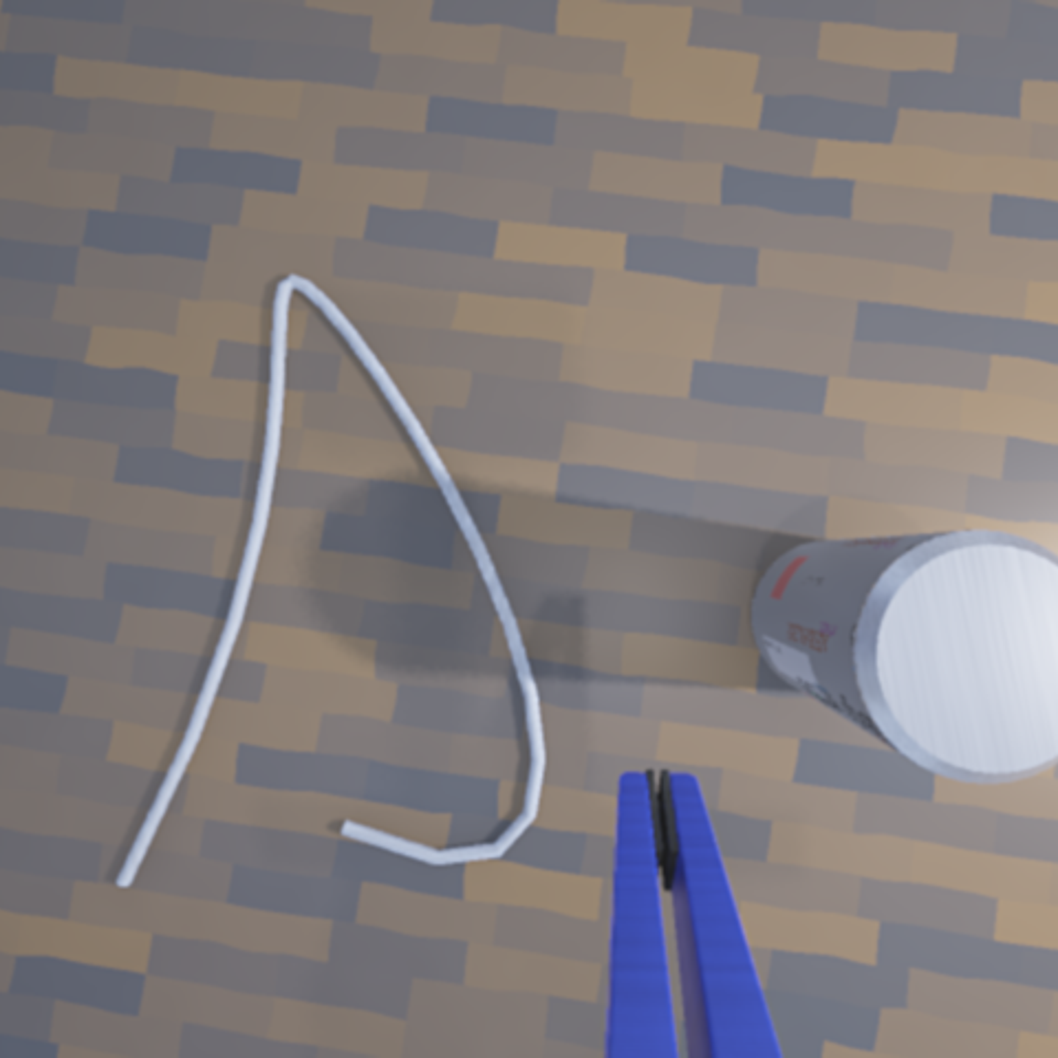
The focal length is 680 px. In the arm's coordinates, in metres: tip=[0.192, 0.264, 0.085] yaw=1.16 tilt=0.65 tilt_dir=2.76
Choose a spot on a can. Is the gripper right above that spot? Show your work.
Can: pixel (942, 646)
Going straight down, the gripper lands at: (613, 645)
Error right in the picture ≈ 0.079 m
Error up in the picture ≈ 0.017 m
Picture right, in the arm's axes = (cos(yaw), sin(yaw)) = (cos(1.16), sin(1.16)) = (0.399, 0.917)
Picture up, in the arm's axes = (-sin(yaw), cos(yaw)) = (-0.917, 0.399)
Move = error right · picture right + error up · picture up = 0.079 · (0.399, 0.917) + 0.017 · (-0.917, 0.399) = (0.016, 0.079) m
Goal = tip + move = (0.192, 0.264) + (0.016, 0.079) = (0.208, 0.343) m
Distance to move = √(0.016² + 0.079²) = 0.081 m
Lined up (within 0.02 m)? 0.081 ≥ 0.02, so no
